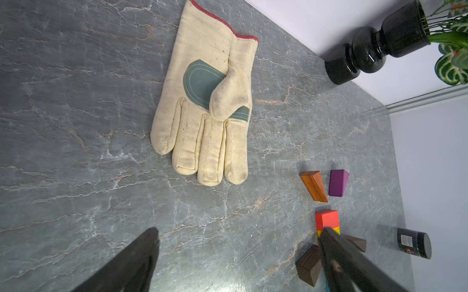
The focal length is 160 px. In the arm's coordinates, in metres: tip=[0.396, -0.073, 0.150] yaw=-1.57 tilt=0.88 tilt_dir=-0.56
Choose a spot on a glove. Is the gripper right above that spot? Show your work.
Glove: pixel (202, 117)
Spot straight below the gripper: (179, 210)
Offset right in the image ≈ 0.018 m
Offset up in the image ≈ 0.114 m
Image right, in the arm's axes = (cos(yaw), sin(yaw)) = (cos(-1.57), sin(-1.57)) = (0.001, -1.000)
Image up, in the arm's axes = (-sin(yaw), cos(yaw)) = (1.000, 0.001)
Move = offset right × image right + offset up × image up = 0.018 × (0.001, -1.000) + 0.114 × (1.000, 0.001) = (0.114, -0.018) m
New position = tip + move = (0.396, -0.073) + (0.114, -0.018) = (0.510, -0.091) m
Length of the move = √(0.114² + (-0.018)²) = 0.115 m
Lined up (within 0.02 m)? 0.115 ≥ 0.02, so no
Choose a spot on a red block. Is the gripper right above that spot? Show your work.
Red block: pixel (327, 219)
Spot straight below the gripper: (179, 210)
Offset right in the image ≈ 0.290 m
Offset up in the image ≈ -0.035 m
Image right, in the arm's axes = (cos(yaw), sin(yaw)) = (cos(-1.57), sin(-1.57)) = (0.001, -1.000)
Image up, in the arm's axes = (-sin(yaw), cos(yaw)) = (1.000, 0.001)
Move = offset right × image right + offset up × image up = 0.290 × (0.001, -1.000) + (-0.035) × (1.000, 0.001) = (-0.035, -0.290) m
New position = tip + move = (0.396, -0.073) + (-0.035, -0.290) = (0.361, -0.363) m
Length of the move = √((-0.035)² + (-0.290)²) = 0.292 m
Lined up (within 0.02 m)? 0.292 ≥ 0.02, so no
